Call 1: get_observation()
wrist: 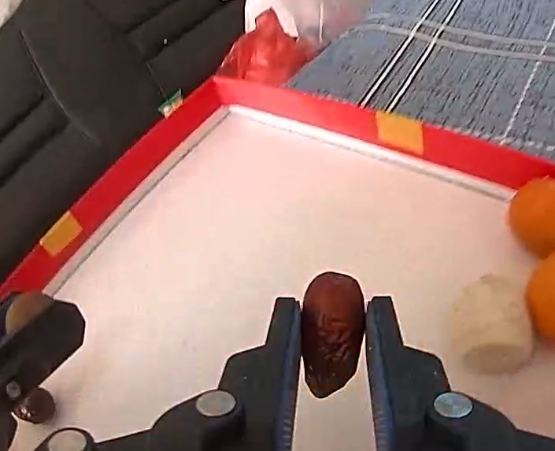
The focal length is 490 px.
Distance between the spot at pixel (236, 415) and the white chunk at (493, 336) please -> About 94 millimetres apart.
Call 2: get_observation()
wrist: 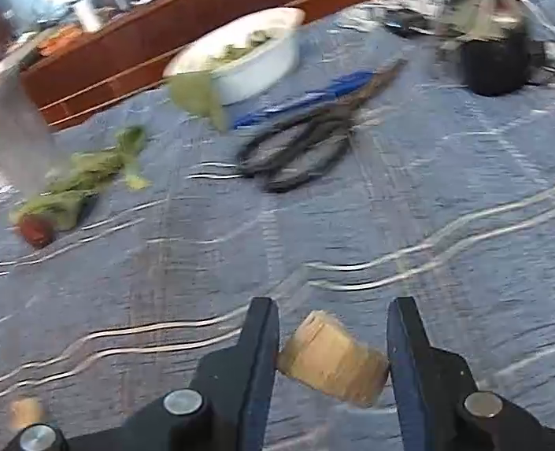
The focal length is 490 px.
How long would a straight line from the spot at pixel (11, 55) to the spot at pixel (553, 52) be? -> roughly 1229 millimetres
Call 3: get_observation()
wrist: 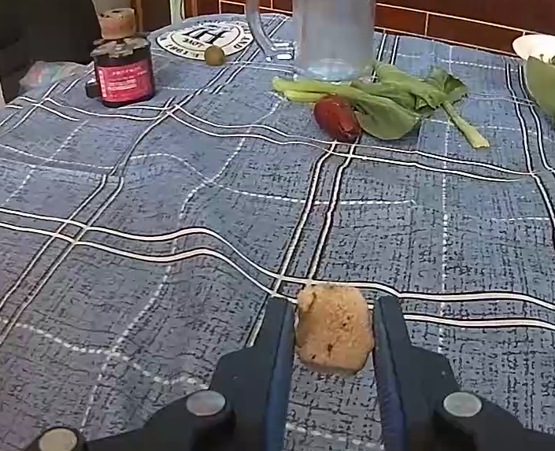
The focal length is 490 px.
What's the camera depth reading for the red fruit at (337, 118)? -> 366 millimetres from the camera.
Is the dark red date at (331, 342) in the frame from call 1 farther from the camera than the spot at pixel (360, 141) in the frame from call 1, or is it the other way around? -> The spot at pixel (360, 141) in the frame from call 1 lies farther out.
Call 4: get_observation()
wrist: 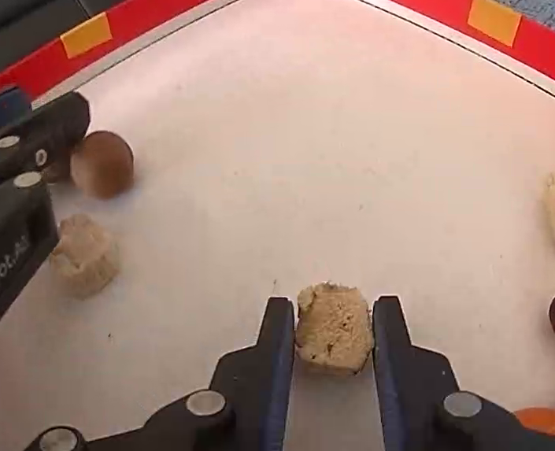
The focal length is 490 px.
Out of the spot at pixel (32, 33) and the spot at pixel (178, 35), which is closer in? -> The nearer one is the spot at pixel (178, 35).
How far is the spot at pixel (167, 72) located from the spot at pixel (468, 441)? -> roughly 198 millimetres
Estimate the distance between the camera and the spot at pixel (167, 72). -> 214 millimetres, roughly.
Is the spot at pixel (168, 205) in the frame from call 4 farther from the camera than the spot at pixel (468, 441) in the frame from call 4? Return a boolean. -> true
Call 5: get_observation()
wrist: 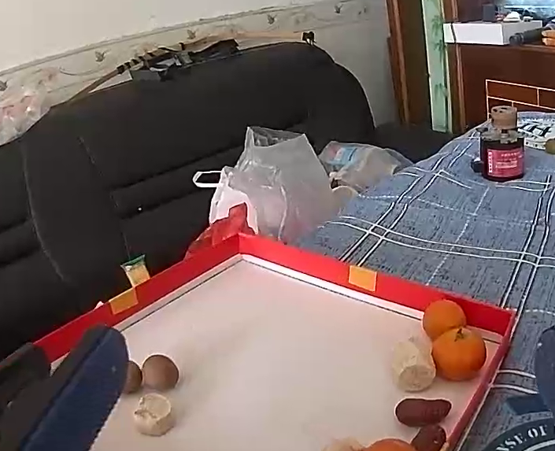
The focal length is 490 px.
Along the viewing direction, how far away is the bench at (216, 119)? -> 1245 millimetres or so.
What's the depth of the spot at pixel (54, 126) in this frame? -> Approximately 1049 millimetres.
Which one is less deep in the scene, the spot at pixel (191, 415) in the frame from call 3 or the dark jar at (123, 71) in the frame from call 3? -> The spot at pixel (191, 415) in the frame from call 3 is nearer.
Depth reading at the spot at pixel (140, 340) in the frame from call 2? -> Its depth is about 259 millimetres.
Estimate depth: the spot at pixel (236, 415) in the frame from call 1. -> Maybe 79 millimetres.
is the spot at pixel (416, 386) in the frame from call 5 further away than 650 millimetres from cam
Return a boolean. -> false
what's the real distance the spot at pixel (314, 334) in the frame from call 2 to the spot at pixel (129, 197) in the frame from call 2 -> I get 339 millimetres.
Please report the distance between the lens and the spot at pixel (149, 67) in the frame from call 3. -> That's 438 millimetres.
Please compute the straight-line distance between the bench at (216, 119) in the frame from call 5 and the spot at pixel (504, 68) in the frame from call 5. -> Around 808 millimetres.
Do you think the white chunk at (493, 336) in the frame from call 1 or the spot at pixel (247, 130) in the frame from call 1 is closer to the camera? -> The white chunk at (493, 336) in the frame from call 1 is in front.
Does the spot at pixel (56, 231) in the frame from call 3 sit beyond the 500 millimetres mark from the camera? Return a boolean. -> false
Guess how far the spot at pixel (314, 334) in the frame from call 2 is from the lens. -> Looks like 114 millimetres.
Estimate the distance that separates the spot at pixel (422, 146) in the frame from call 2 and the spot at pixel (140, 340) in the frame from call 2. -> The distance is about 208 millimetres.
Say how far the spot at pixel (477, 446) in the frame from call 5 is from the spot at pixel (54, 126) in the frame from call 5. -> That's roughly 1094 millimetres.
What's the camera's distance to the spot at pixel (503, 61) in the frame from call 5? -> Approximately 1196 millimetres.
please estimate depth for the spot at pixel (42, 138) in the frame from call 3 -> Estimated at 383 millimetres.
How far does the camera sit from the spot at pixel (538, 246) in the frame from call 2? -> About 201 millimetres from the camera.
